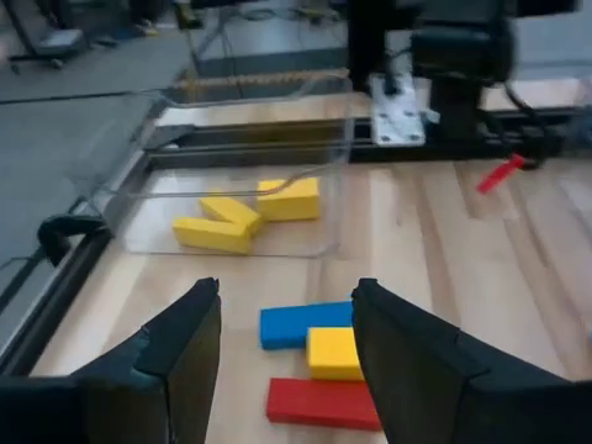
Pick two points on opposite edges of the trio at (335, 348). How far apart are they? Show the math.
Physical size ≈ 3.4 cm
Edge pixels: (335, 327), (335, 380)
Apparent size = 380 − 327 = 53 px
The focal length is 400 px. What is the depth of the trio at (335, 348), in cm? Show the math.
Distance from the camera = focal length × physical size ÷ apparent size = 400 × 3.4 ÷ 53 = 25.7 cm
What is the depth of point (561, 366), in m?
0.261
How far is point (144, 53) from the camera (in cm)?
377.9
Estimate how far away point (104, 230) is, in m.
0.425
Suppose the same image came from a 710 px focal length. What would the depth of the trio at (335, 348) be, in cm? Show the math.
Distance from the camera = focal length × physical size ÷ apparent size = 710 × 3.4 ÷ 53 = 45.5 cm
